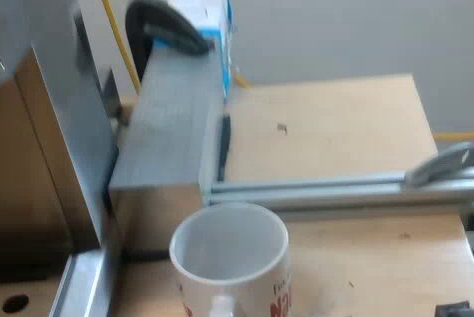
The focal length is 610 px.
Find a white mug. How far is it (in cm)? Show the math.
Position in the image: (230, 248)
Edges: (186, 312), (289, 284)
Span in pixels = sqrt((289 - 186)**2 + (312 - 284)**2) = 107 px
Physical span ~ 7.2 cm
Depth = focal length * physical span / span in pixels = 610 * 7.2 / 107 = 41.0 cm
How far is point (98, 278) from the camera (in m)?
0.458
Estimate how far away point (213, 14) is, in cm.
71.5
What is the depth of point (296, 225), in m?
0.547
